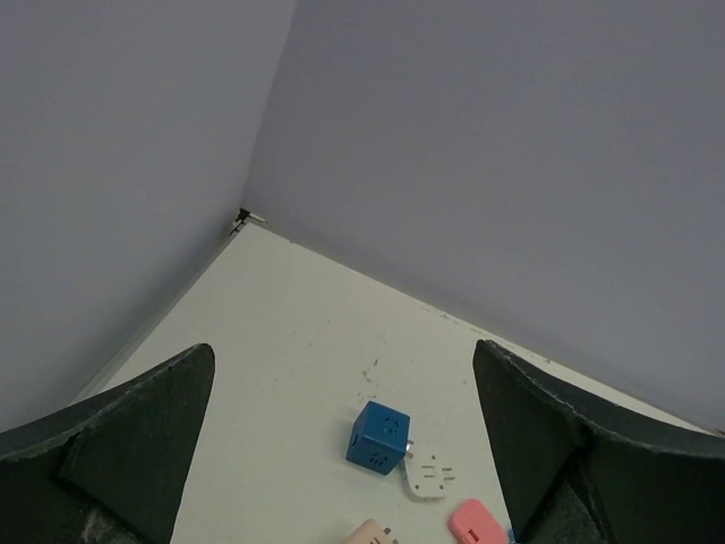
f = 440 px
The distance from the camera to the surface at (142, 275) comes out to 569mm.
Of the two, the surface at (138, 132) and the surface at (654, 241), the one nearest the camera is the surface at (138, 132).
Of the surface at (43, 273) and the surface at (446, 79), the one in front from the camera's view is the surface at (43, 273).
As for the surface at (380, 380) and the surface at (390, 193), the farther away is the surface at (390, 193).
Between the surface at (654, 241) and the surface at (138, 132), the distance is 781mm.
